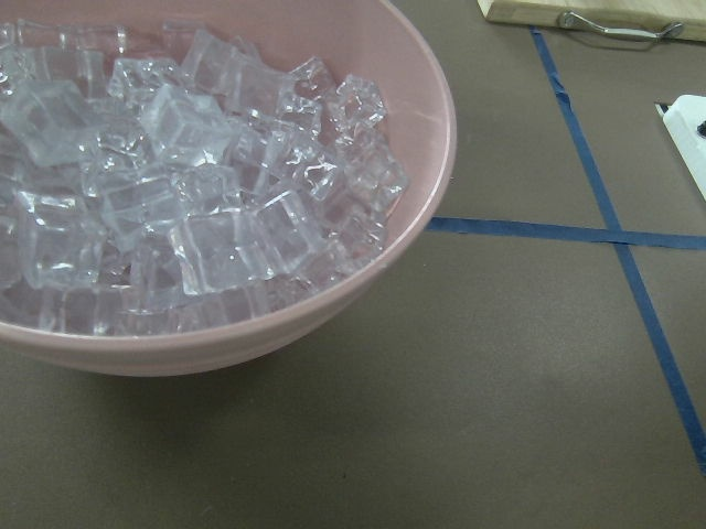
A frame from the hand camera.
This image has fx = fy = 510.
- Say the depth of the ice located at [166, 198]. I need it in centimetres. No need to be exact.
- 18 cm
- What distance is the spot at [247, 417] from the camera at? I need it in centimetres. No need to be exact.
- 21 cm
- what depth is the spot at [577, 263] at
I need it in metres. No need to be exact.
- 0.29 m
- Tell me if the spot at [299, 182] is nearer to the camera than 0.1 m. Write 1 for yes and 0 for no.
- 0
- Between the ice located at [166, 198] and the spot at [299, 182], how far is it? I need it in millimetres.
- 51 mm
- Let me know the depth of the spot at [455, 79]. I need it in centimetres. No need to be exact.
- 36 cm
